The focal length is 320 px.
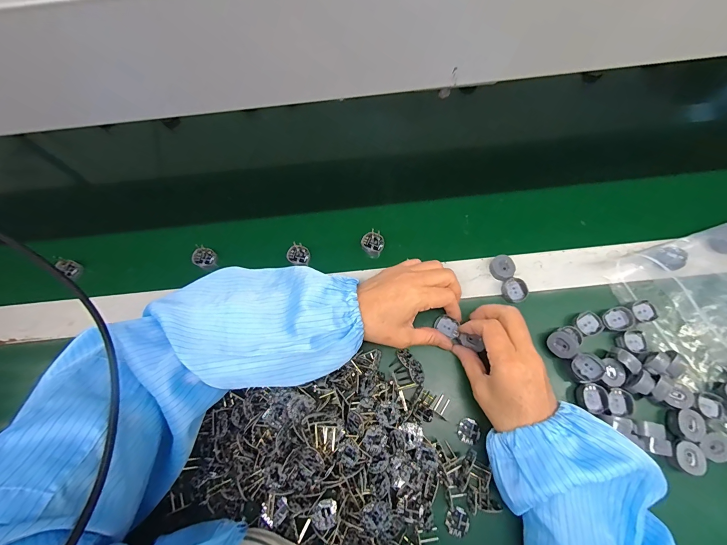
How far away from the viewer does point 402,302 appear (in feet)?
1.06

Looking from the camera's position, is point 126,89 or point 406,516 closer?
point 126,89

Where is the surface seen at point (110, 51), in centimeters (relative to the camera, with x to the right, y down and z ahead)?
(-12.9, -11.3, 16.6)

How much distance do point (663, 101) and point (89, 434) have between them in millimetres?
1218

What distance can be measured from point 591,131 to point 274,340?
963 millimetres

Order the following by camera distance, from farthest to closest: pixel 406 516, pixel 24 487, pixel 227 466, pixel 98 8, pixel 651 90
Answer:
pixel 651 90 → pixel 227 466 → pixel 406 516 → pixel 24 487 → pixel 98 8

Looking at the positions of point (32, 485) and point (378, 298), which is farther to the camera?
point (378, 298)

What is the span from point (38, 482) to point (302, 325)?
0.19m

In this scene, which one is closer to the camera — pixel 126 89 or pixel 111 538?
pixel 126 89

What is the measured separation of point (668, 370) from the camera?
328 mm

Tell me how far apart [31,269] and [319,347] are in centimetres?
40.6

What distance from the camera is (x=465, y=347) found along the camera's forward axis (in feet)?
1.15

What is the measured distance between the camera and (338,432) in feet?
1.05

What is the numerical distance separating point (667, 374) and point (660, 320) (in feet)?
0.22

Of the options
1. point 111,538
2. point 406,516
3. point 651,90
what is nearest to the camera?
point 111,538

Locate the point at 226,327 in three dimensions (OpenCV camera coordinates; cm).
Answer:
(-13.2, 5.4, 31.2)

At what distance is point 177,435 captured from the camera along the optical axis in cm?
28.3

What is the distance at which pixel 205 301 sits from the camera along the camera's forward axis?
0.34m

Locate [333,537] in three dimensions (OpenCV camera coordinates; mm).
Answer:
(-28, 250, 304)

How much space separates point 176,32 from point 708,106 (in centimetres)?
119.3

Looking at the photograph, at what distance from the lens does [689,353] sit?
353 mm

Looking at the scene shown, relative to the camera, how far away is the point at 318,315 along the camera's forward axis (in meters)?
0.31

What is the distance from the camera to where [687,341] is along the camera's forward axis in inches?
13.93
